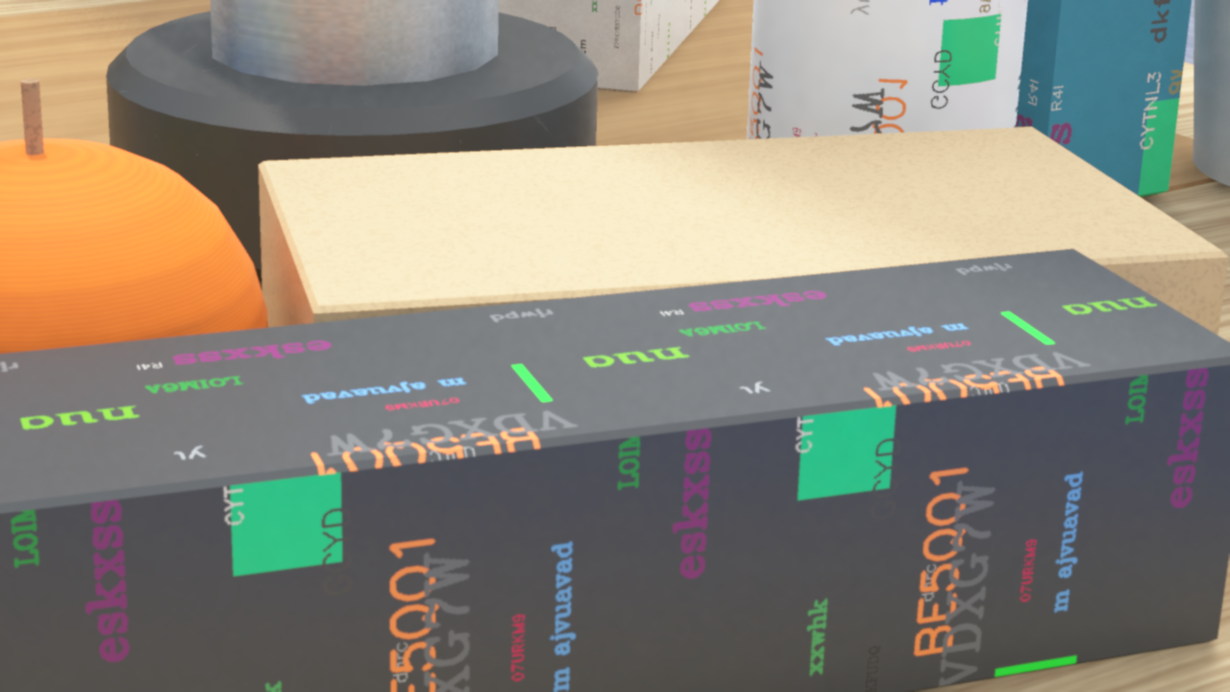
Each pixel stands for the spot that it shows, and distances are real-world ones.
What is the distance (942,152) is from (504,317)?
117mm

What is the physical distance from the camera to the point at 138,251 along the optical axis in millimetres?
298

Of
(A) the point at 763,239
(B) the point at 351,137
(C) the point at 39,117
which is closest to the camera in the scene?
(C) the point at 39,117

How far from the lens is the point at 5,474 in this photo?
9.70 inches

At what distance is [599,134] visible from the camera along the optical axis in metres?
0.529

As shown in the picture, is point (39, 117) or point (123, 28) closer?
point (39, 117)

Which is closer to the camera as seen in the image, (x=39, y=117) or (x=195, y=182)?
(x=39, y=117)

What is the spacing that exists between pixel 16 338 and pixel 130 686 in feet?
0.191

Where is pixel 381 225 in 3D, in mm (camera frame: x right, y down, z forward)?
(-35, -18, 339)

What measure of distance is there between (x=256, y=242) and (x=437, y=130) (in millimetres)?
40

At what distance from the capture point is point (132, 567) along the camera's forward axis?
0.247m

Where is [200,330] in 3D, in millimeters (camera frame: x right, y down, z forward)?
(-56, -2, 301)

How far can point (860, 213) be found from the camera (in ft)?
1.151

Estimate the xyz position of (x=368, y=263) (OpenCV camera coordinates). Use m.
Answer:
(-0.035, -0.012, 0.322)

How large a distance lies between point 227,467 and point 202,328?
0.055m

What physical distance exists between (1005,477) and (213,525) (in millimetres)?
100

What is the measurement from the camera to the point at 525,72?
44.1 centimetres

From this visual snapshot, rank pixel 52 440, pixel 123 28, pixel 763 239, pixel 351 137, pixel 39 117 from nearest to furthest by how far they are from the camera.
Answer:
pixel 52 440 → pixel 39 117 → pixel 763 239 → pixel 351 137 → pixel 123 28

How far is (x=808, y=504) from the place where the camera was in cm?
27.5

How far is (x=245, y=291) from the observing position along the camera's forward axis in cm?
31.2

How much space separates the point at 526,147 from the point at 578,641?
174 mm

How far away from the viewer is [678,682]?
27.8 cm

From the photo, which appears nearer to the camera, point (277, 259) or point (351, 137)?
point (277, 259)
